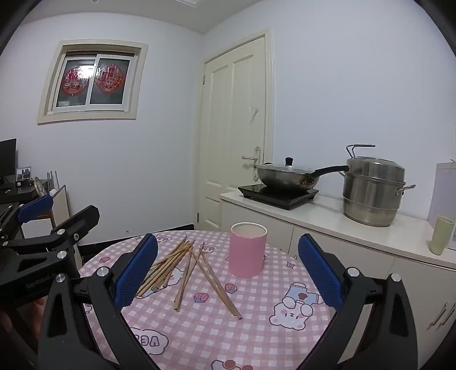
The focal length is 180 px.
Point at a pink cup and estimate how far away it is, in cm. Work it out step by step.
Position in the image: (239, 266)
Edges: (229, 248), (264, 252)
Size in the image = sqrt((264 - 229)**2 + (252 - 248)**2) = 35 px
Physical size ~ 7.6 cm
Depth = focal length * physical size / size in the image = 180 * 7.6 / 35 = 39.1 cm
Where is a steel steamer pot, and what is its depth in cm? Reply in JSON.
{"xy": [374, 184], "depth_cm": 44.1}
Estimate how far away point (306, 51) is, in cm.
84.4
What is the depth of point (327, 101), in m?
0.835
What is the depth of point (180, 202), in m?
1.883
